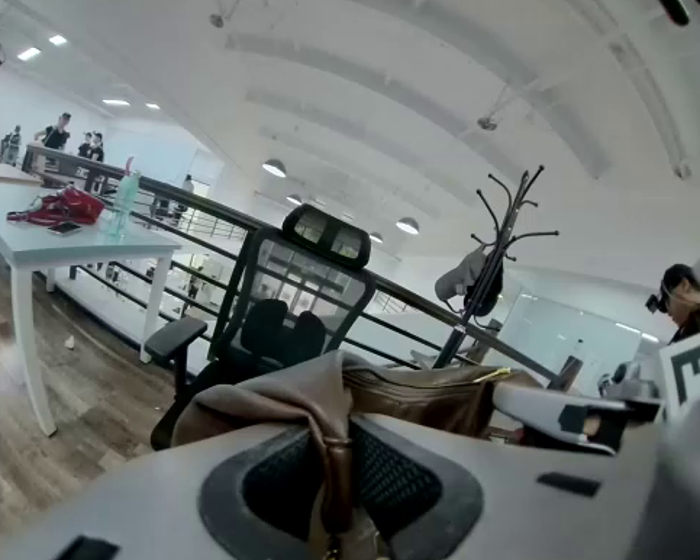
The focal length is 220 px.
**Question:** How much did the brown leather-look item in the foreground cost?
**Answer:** I can't tell its price from the photo.

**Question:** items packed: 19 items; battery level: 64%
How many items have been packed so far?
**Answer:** So far, 19 items have been packed.

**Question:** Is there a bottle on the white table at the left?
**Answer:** Yes, there is.

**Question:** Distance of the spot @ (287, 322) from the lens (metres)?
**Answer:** 0.79

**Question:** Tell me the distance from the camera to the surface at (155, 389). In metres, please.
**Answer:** 0.80

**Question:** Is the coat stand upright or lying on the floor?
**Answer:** Upright

